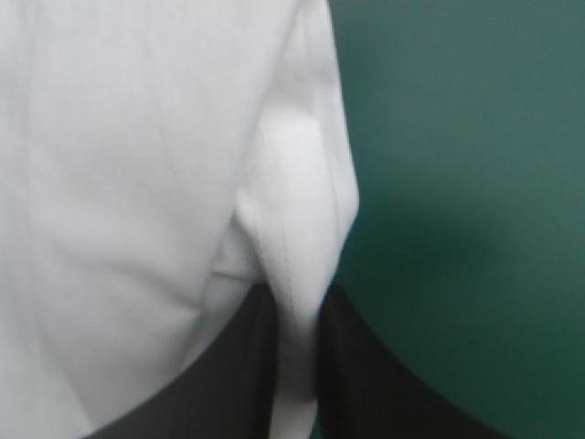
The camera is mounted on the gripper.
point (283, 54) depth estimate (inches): 4.0
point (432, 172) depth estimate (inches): 4.3
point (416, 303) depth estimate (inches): 4.7
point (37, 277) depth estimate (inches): 4.7
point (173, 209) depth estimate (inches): 4.4
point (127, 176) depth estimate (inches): 4.4
